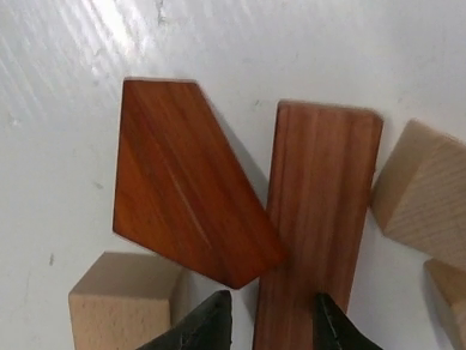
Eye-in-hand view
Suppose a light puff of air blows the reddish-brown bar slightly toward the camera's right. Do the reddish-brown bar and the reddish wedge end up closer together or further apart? Further apart
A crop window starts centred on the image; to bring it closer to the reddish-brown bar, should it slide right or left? Right
